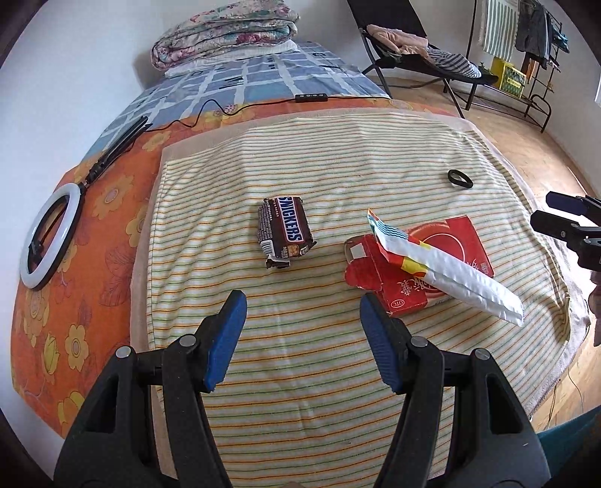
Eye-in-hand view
**Question:** Order the point at (487,181) and the point at (435,331) by distance to the camera: which is closest?
**Answer:** the point at (435,331)

**Question:** Order the point at (254,208) and the point at (274,427) by distance to the camera: which is closest?
**Answer:** the point at (274,427)

**Question:** Order the point at (336,121) and the point at (382,427) by distance to the camera: which is closest?
**Answer:** the point at (382,427)

**Question:** The point at (390,241) — depth, in cm? No need to be exact. Don't use digits.
**Answer:** eighteen centimetres

**Question:** The point at (390,241) from the point at (254,208), distance, in cm? No need to be exact. Don't use digits.
**Answer:** fourteen centimetres

**Question:** How much distance lies between the point at (435,331) and the point at (336,121), point to point, in cm? No need to be exact. Don't use digits.
**Answer:** thirty-two centimetres

